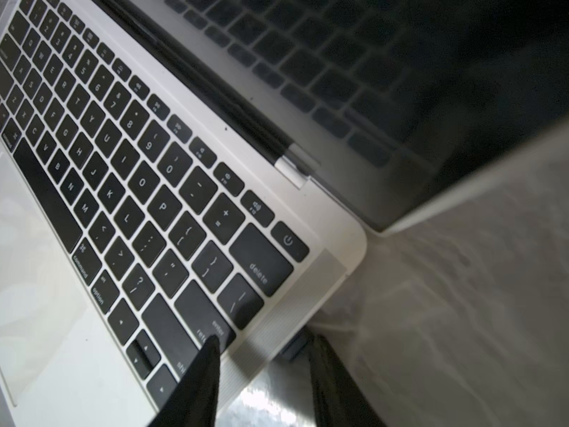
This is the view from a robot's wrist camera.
Input: How far should the hand move laterally to line up with the wireless mouse receiver at (x=295, y=345)? In centimeters, please.
Output: Just about 1.2 cm right.
